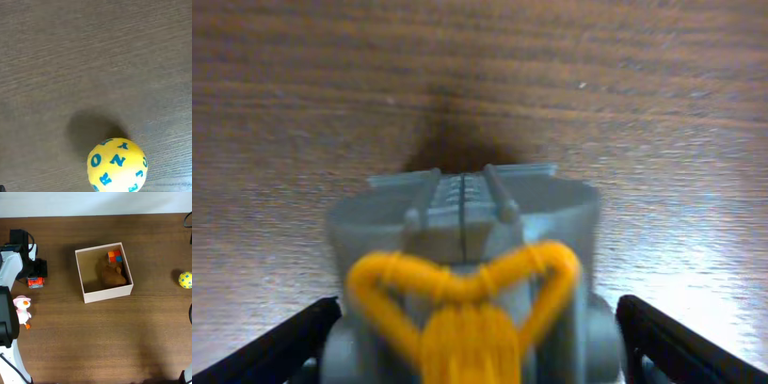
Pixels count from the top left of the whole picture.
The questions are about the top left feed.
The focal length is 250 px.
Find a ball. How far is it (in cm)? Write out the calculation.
Location: (117, 168)
Opposite edges: (87, 168), (148, 168)
Span in the image = 148 - 87 = 61 px
Physical span ≈ 6.3 cm
Distance = focal length × physical span / span in the image = 250 × 6.3 / 61 = 25.8 cm
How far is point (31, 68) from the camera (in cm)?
28.7
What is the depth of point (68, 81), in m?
0.292
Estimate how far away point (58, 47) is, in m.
0.286
